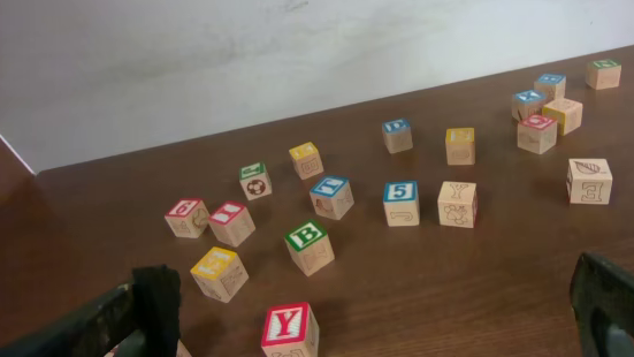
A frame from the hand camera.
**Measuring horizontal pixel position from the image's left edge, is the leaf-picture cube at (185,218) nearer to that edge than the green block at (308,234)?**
Yes.

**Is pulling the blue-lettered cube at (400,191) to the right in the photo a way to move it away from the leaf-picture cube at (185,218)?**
Yes.

